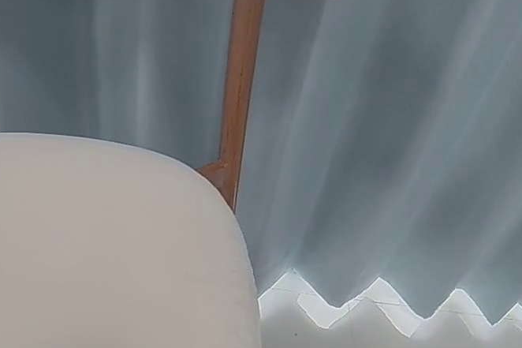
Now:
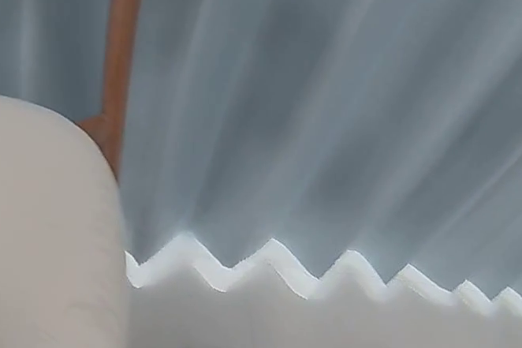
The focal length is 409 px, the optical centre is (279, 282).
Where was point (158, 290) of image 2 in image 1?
[265, 327]
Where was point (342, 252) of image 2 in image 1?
[450, 291]
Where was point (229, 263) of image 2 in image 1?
[335, 301]
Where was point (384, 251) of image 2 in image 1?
[491, 290]
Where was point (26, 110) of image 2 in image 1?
[150, 160]
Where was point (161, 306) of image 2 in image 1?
[267, 343]
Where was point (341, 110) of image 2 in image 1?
[449, 148]
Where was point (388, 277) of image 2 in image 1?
[495, 317]
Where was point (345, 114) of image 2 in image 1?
[452, 151]
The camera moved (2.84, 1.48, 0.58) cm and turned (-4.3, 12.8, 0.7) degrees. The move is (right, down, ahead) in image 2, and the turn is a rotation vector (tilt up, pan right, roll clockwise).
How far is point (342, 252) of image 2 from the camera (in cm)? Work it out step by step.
Match in image 1: (450, 291)
Lens distortion: too large to triangulate
Depth by eye ≈ 84.0 cm
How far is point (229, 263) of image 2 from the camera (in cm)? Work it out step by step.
Match in image 1: (335, 301)
Lens distortion: small
Corrected for the turn = (335, 301) rotated by (4.3, -12.8, -0.7) degrees = (243, 270)
Parallax in x = 243 − 229 = 14 px
Pixels from centre = 243 − 279 = -36 px
Depth = (focal length × move right − pixels from centre × move ahead) ÷ parallax = (409 × 2.84 − (-36) × 0.58) ÷ 14 = (1161.56 − (-20.88)) ÷ 14 = 1182.44 ÷ 14 = 84.5 cm
